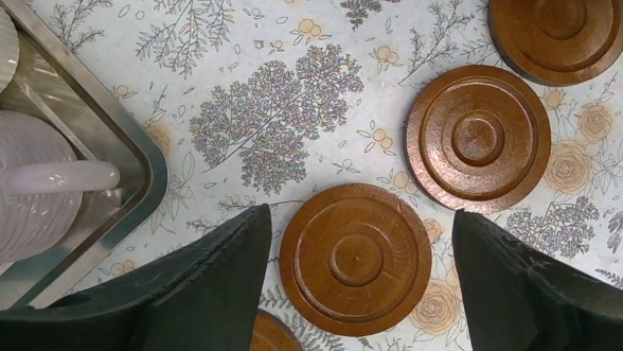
Distance from the fingertips to the coaster near x=354, y=261: 189 millimetres.
The distance separating the metal tray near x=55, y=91 from the fingertips is 285 millimetres.
